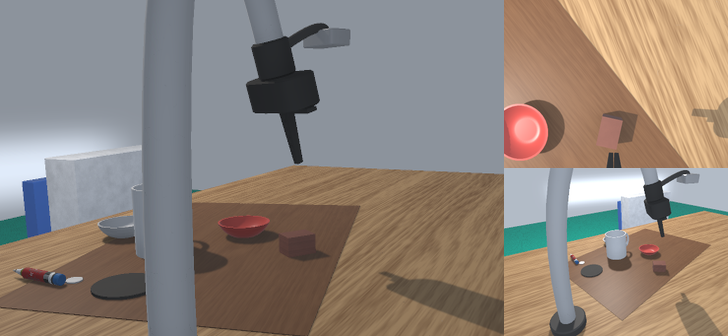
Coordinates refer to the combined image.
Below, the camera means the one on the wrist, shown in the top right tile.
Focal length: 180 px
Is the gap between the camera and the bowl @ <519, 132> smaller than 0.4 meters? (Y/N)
Y
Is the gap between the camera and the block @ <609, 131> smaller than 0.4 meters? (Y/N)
Y
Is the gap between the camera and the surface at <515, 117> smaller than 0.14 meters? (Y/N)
N
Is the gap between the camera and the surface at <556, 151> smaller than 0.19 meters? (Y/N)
N
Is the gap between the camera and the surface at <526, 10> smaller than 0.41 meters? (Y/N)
Y
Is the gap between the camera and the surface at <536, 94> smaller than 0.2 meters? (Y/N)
N
